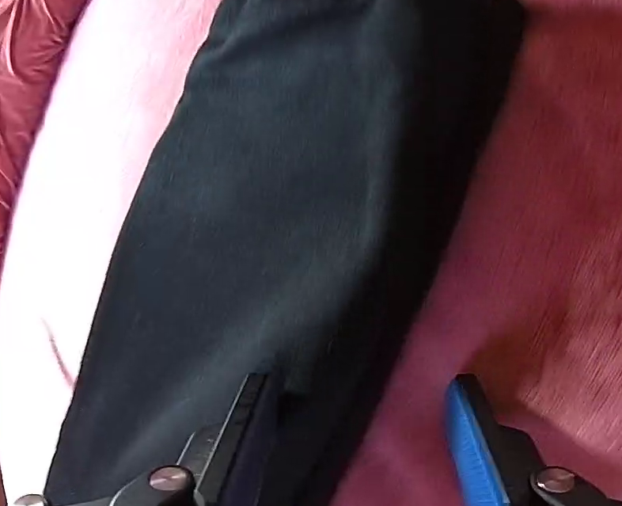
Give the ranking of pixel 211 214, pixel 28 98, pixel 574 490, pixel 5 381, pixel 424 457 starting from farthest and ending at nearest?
pixel 28 98 → pixel 5 381 → pixel 211 214 → pixel 424 457 → pixel 574 490

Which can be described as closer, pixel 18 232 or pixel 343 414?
pixel 343 414

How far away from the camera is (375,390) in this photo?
0.391ft

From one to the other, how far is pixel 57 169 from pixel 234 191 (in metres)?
0.47

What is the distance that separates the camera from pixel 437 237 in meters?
0.12

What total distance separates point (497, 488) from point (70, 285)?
1.154ft

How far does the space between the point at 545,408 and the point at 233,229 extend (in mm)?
109

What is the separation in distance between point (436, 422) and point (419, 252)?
0.04 meters

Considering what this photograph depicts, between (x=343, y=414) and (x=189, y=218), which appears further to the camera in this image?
(x=189, y=218)

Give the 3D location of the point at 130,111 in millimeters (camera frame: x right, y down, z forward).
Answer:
(-125, -96, 309)

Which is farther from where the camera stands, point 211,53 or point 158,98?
point 158,98

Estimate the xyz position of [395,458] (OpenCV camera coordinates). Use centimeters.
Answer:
(2.1, 5.3, 11.5)

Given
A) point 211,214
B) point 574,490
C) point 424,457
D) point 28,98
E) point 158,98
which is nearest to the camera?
point 574,490

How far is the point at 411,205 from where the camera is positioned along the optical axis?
0.12 metres

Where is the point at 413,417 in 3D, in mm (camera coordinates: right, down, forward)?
(25, 41, 113)

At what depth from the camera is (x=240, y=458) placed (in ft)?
0.27

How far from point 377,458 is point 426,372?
0.03m

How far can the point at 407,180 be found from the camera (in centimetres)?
11.4

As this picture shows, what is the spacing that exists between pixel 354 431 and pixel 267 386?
0.03 meters

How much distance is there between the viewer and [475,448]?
8.2 cm

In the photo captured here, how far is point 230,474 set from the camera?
78mm

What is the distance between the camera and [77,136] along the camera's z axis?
18.10 inches

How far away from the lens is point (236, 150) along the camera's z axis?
164 mm
